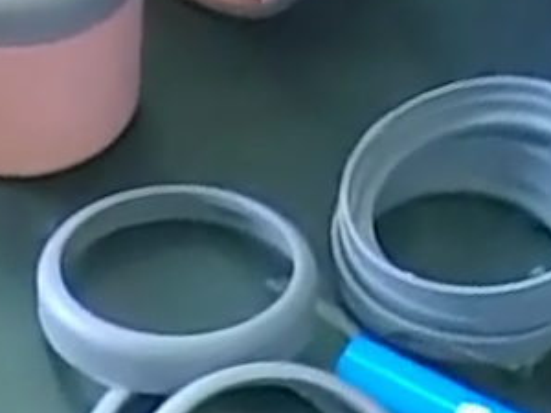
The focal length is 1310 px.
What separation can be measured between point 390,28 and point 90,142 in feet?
0.267

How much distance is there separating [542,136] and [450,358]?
2.26 inches

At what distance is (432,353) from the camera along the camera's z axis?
0.273 metres

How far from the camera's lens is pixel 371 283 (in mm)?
267

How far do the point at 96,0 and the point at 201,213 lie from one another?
53 mm

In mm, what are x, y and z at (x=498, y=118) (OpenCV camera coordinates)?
(49, -19, 296)

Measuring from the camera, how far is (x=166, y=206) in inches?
11.52

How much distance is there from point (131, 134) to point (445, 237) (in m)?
0.079

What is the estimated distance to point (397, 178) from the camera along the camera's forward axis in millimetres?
305

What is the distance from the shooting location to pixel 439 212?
0.314 m

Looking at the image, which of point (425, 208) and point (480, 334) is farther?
point (425, 208)

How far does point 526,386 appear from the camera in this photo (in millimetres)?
283

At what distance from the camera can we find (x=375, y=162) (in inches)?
11.51

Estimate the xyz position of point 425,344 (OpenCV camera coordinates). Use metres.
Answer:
(0.031, 0.028, 0.271)

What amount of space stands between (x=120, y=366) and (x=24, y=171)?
7.1cm

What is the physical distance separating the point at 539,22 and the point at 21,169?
148 mm

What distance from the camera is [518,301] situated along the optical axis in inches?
10.31

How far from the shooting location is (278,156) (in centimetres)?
31.7

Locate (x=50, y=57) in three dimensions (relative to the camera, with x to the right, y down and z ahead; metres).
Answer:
(-0.047, -0.031, 0.276)
